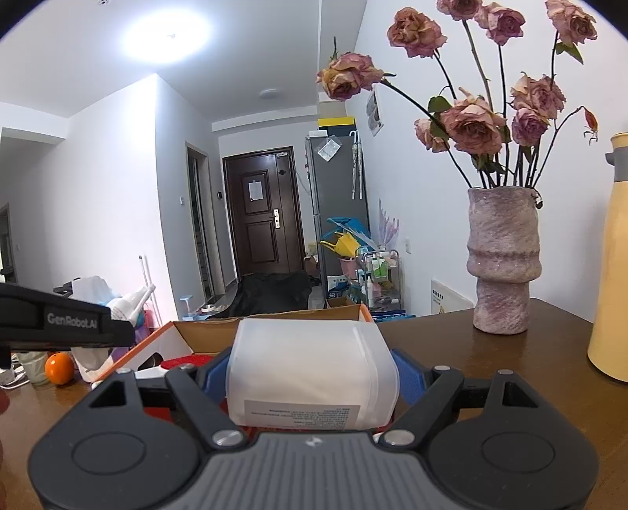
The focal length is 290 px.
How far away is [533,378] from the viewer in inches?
11.13

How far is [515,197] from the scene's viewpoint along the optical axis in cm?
34.8

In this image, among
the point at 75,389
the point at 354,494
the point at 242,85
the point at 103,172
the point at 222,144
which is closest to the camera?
the point at 354,494

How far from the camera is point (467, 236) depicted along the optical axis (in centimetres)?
101.4

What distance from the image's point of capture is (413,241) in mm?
1664

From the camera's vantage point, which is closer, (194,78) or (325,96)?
(194,78)

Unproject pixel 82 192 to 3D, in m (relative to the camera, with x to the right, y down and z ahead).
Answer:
(-2.513, -0.981, 2.288)

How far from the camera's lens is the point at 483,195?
0.383 meters

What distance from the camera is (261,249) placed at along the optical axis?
4702 millimetres

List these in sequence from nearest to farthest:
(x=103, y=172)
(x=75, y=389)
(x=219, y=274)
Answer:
(x=75, y=389), (x=103, y=172), (x=219, y=274)

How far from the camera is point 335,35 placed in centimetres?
187.2

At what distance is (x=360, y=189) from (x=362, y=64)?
2.749 meters

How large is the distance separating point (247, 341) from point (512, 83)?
2.887ft

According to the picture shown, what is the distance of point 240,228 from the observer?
15.175ft

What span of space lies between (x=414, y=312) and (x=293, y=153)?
3554mm

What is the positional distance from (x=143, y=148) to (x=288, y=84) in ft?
6.576

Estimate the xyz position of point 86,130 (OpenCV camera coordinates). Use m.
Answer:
(-2.538, -1.699, 2.137)

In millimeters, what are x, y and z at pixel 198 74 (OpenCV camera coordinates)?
(-1285, -2284, 2404)

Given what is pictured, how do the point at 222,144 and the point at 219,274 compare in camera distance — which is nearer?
the point at 219,274

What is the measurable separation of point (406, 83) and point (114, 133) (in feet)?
9.071

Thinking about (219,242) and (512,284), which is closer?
(512,284)

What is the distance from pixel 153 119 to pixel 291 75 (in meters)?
1.685

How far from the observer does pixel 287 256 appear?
15.516ft
